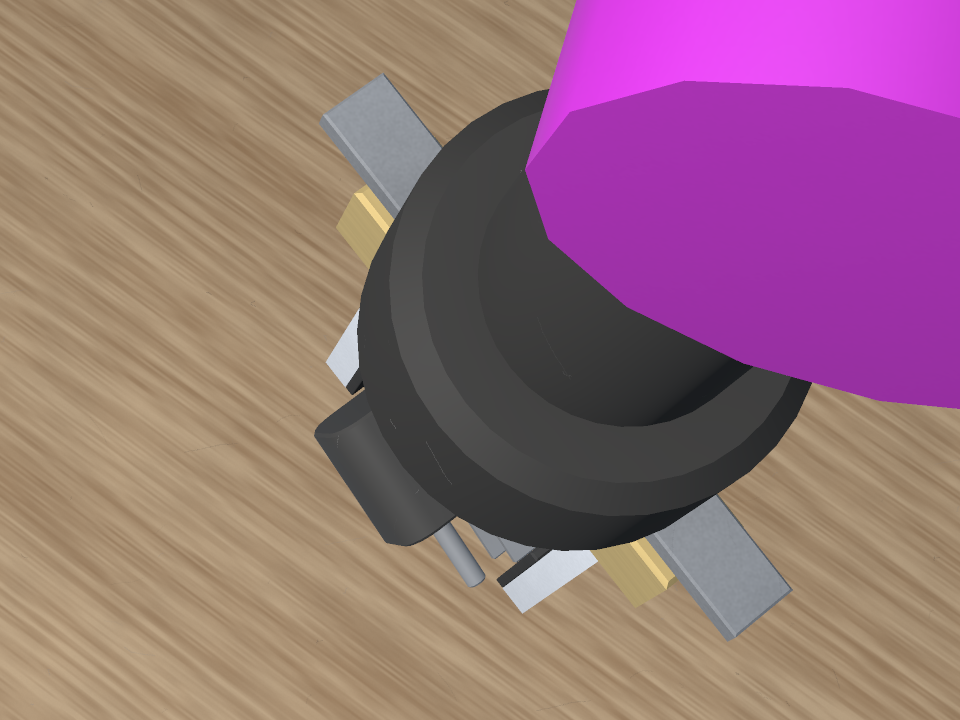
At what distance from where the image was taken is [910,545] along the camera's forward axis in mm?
1595

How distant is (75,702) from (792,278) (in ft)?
4.228

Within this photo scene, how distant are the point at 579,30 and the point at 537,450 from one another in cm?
15.5

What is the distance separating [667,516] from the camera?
453 millimetres

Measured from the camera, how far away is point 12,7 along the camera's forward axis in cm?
170.2

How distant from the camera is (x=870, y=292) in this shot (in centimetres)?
29.8

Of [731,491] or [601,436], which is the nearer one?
[601,436]

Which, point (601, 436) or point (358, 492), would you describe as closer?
point (601, 436)

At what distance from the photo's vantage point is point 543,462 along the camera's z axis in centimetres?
43.7

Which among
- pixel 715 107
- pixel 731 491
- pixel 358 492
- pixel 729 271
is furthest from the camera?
pixel 731 491

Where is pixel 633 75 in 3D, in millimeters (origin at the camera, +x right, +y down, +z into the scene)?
(16, -29, 272)

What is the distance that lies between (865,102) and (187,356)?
138.0 centimetres

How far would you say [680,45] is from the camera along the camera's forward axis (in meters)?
0.268

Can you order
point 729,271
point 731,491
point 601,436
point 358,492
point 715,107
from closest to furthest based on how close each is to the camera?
point 715,107 < point 729,271 < point 601,436 < point 358,492 < point 731,491

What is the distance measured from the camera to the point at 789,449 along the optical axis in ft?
5.294

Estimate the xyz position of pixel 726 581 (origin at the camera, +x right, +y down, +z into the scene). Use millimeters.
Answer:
(45, 40, 484)

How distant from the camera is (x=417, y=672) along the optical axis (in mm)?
1557

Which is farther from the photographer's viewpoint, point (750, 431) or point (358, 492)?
point (358, 492)

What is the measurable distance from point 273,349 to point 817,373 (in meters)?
1.312

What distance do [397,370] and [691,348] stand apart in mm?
72

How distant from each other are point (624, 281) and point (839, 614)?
1288mm

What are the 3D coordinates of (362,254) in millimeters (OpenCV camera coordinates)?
(-22, -20, 512)

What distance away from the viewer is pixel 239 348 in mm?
1625
